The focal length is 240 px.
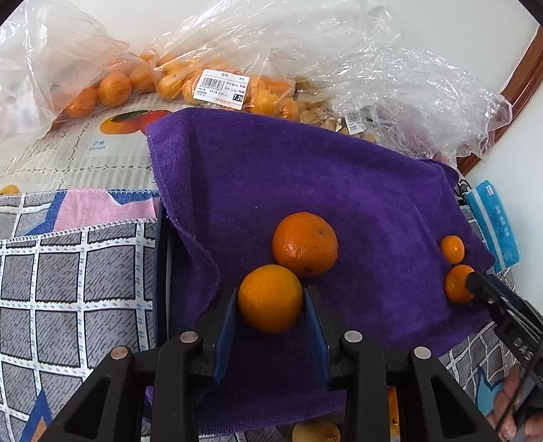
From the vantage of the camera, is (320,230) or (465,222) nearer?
(320,230)

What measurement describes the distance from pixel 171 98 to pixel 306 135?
0.510 feet

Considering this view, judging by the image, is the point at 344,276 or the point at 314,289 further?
the point at 344,276

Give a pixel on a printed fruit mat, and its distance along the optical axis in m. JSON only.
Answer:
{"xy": [94, 142], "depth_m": 0.160}

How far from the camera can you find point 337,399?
0.291 ft

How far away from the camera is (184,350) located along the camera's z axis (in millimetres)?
66

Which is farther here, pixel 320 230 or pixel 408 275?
pixel 408 275

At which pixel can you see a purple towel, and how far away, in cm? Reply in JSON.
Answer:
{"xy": [312, 173], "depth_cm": 21.2}

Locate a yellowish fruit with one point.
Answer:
(315, 437)

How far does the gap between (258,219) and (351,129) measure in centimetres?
17.1

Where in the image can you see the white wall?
[159, 0]

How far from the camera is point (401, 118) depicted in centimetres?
24.2

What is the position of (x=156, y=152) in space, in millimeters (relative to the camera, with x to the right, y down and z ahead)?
(-73, -44, 133)

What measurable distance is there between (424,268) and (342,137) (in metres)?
0.152

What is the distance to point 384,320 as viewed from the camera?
0.152m

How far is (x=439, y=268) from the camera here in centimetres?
20.1

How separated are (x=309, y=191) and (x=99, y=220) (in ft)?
0.544

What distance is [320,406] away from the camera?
0.086 metres

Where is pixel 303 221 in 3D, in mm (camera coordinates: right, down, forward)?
(19, 0, 138)

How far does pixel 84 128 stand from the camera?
164 mm

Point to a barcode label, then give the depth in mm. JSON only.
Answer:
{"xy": [220, 88], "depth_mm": 213}

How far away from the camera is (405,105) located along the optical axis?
22.8cm
